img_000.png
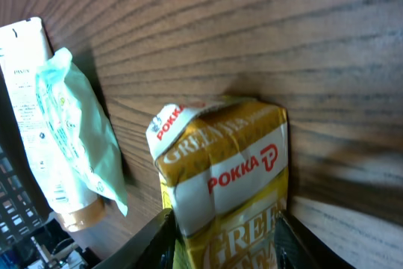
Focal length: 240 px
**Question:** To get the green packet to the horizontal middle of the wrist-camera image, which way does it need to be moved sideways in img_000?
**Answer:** right

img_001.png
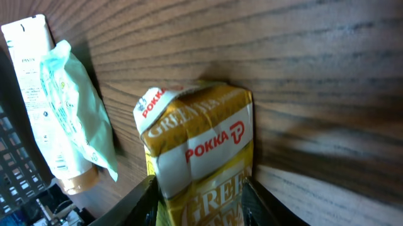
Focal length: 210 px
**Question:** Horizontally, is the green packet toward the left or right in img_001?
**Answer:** left

